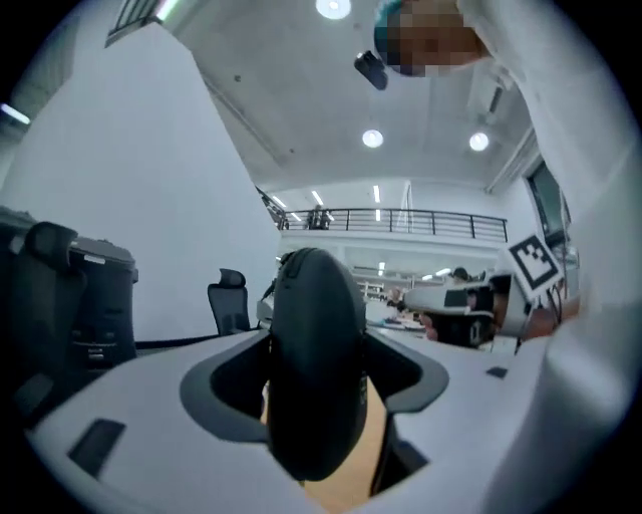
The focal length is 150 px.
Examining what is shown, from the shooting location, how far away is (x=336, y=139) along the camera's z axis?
3697 mm

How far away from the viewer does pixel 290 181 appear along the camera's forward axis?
17.040ft

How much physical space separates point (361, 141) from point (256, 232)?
12.677 ft

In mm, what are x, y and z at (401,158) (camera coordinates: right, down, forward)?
(2350, -2897, 3640)

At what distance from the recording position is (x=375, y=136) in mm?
2754

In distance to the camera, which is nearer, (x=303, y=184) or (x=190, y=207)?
(x=190, y=207)

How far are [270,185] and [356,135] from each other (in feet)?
12.03

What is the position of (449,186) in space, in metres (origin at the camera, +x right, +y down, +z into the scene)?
(4.031, -2.231, 3.629)

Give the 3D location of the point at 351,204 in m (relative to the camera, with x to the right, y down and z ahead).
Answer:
(1.298, -2.262, 6.167)

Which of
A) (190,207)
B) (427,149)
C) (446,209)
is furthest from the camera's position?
(446,209)

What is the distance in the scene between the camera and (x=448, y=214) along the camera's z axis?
10.682 feet

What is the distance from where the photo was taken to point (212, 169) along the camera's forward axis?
148.1 centimetres

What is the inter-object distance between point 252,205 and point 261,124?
10.701 feet

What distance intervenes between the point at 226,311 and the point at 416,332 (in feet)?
6.28

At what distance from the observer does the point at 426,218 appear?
3616 millimetres

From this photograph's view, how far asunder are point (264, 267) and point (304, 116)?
3963mm

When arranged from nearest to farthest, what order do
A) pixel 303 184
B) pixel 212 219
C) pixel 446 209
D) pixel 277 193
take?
pixel 212 219 → pixel 446 209 → pixel 303 184 → pixel 277 193

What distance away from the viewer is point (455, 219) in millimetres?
3174

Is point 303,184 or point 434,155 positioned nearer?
point 434,155

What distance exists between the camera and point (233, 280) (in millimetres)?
1260

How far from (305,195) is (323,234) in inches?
110.32

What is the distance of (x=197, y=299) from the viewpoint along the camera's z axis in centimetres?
156.6
